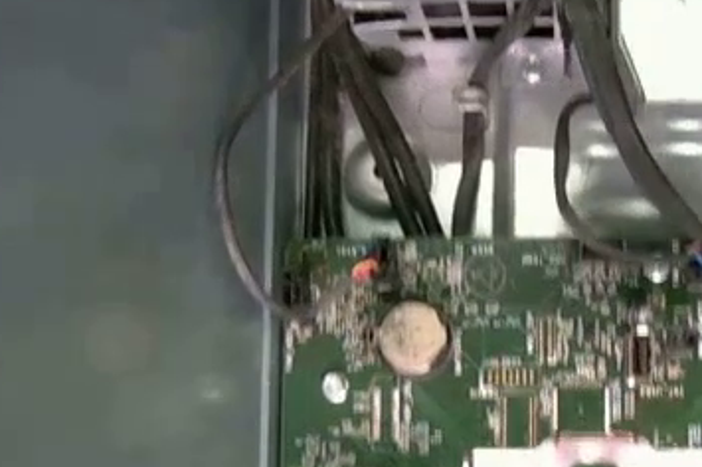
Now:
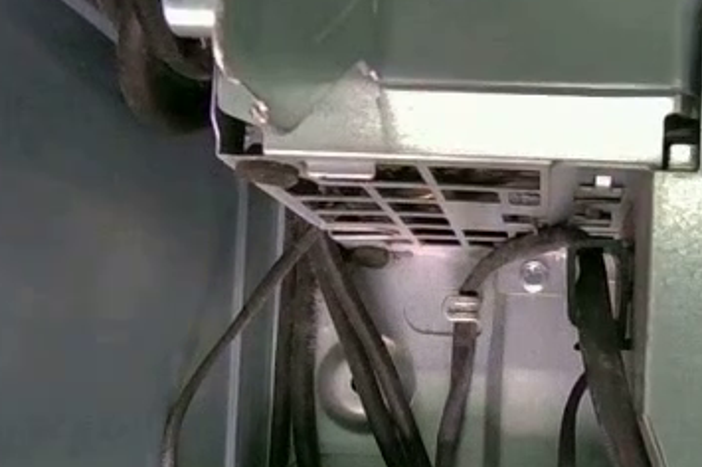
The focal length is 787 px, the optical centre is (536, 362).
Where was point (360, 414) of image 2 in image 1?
[383, 199]
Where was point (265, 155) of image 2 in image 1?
out of view
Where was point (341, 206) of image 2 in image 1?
out of view
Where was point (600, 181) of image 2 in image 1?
out of view
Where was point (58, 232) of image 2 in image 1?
out of view
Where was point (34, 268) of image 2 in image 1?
out of view
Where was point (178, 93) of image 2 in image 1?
out of view
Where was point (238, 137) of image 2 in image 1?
out of view
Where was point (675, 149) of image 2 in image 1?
out of view
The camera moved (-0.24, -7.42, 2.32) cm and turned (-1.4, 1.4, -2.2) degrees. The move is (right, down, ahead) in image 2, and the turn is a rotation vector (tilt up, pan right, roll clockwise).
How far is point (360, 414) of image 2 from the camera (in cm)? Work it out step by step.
Same point in image 1: (383, 199)
Lens distortion: small
Corrected for the turn = (383, 199) rotated by (1.4, -1.4, 2.2) degrees = (369, 172)
Shift in y = 172 - 414 = -242 px
Pixels from centre = 172 - 362 = -190 px
Depth = (focal length * move down - pixels from centre * move ahead) / shift = (787 * (-7.42) - (-190) * 2.32) / (-242) = (-5839.54 - (-440.8)) / (-242) = -5398.74 / (-242) = 22.3 cm
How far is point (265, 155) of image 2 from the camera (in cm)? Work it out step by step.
Same point in image 1: out of view, so can't triangulate
Depth ≈ 13.1 cm
